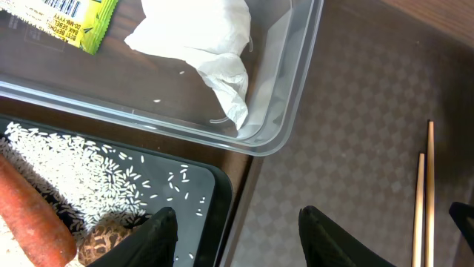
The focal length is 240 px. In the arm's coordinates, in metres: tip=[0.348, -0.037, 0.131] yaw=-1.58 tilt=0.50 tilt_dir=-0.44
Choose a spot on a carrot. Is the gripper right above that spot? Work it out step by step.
Carrot: pixel (41, 233)
Spot straight below the gripper: (205, 168)
Offset right in the image: about -0.125 m
Offset up in the image: about -0.042 m
Image right, in the arm's axes = (cos(yaw), sin(yaw)) = (cos(-1.58), sin(-1.58)) = (-0.009, -1.000)
Image up, in the arm's axes = (-sin(yaw), cos(yaw)) = (1.000, -0.009)
Move = offset right * image right + offset up * image up = -0.125 * (-0.009, -1.000) + (-0.042) * (1.000, -0.009) = (-0.041, 0.125) m
Goal = tip + move = (0.348, -0.037) + (-0.041, 0.125) = (0.307, 0.088) m
Distance to move = sqrt((-0.041)^2 + 0.125^2) = 0.132 m
Lined up (within 0.02 m)? 0.132 >= 0.02, so no
